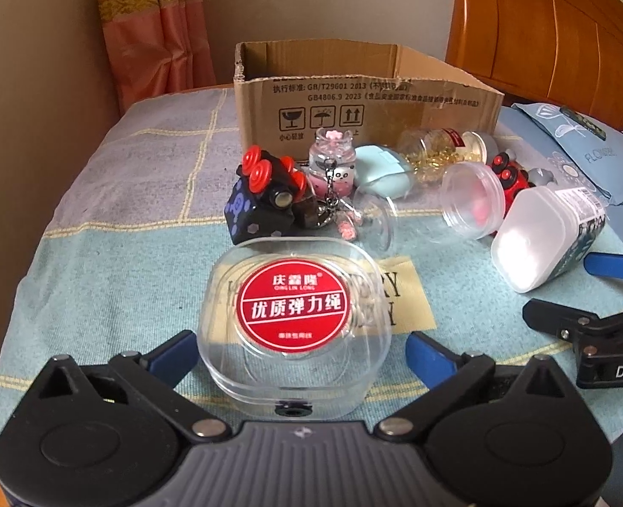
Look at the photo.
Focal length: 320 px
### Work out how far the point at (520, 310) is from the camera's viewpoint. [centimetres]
It's about 16.5 centimetres away.

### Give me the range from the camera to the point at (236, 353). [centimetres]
It's 11.4 centimetres away.

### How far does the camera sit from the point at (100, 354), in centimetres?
Roughly 13.4 centimetres from the viewpoint.

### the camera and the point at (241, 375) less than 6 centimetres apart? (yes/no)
no

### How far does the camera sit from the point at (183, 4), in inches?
I'd estimate 19.7 inches.

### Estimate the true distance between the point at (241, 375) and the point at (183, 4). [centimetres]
75.5 centimetres

